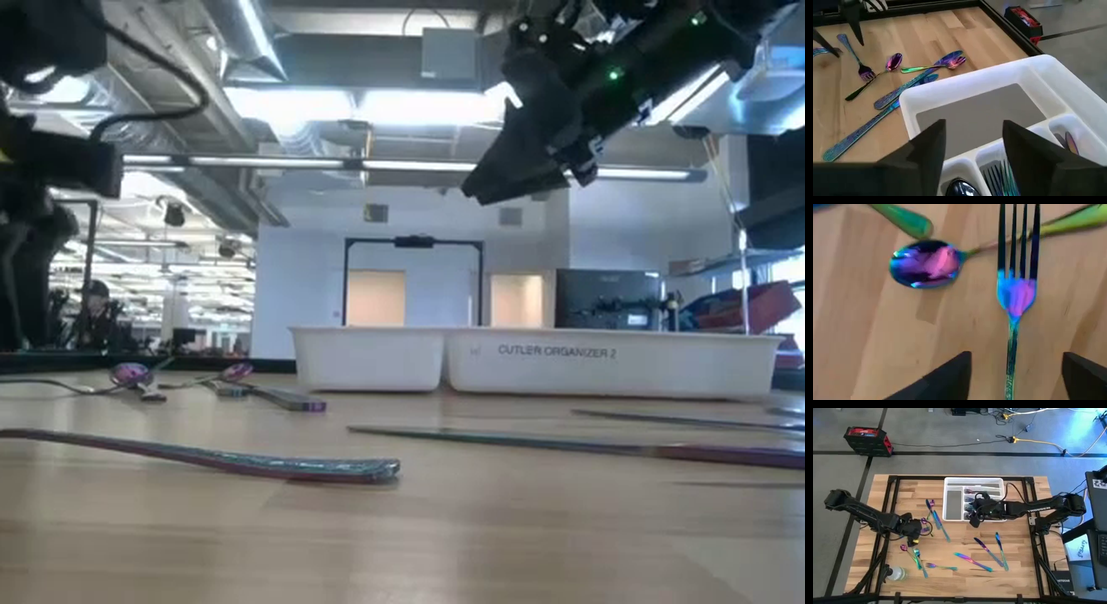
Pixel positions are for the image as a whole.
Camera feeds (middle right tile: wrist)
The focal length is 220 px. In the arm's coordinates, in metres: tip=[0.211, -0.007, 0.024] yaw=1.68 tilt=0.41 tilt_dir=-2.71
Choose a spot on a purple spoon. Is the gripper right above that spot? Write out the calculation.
Purple spoon: at (924, 264)
Going straight down, the gripper lands at: (1014, 356)
Error right in the image ≈ -0.054 m
Error up in the image ≈ 0.058 m
Image right, in the arm's axes = (cos(yaw), sin(yaw)) = (cos(1.68), sin(1.68)) = (-0.109, 0.994)
Image up, in the arm's axes = (-sin(yaw), cos(yaw)) = (-0.994, -0.109)
Move = error right * image right + error up * image up = -0.054 * (-0.109, 0.994) + 0.058 * (-0.994, -0.109) = (-0.052, -0.060) m
Goal = tip + move = (0.211, -0.007) + (-0.052, -0.060) = (0.159, -0.067) m
Length of the move = sqrt((-0.052)^2 + (-0.060)^2) = 0.079 m
Lined up (within 0.02 m)? 0.079 >= 0.02, so no
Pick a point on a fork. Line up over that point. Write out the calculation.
Fork: at (1012, 297)
Going straight down, the gripper lands at: (1014, 356)
Error right in the image ≈ -0.001 m
Error up in the image ≈ 0.037 m
Image right, in the arm's axes = (cos(yaw), sin(yaw)) = (cos(1.68), sin(1.68)) = (-0.109, 0.994)
Image up, in the arm's axes = (-sin(yaw), cos(yaw)) = (-0.994, -0.109)
Move = error right * image right + error up * image up = -0.001 * (-0.109, 0.994) + 0.037 * (-0.994, -0.109) = (-0.037, -0.005) m
Goal = tip + move = (0.211, -0.007) + (-0.037, -0.005) = (0.174, -0.012) m
Length of the move = sqrt((-0.037)^2 + (-0.005)^2) = 0.037 m
Lined up before moving (within 0.02 m)? 0.037 >= 0.02, so no
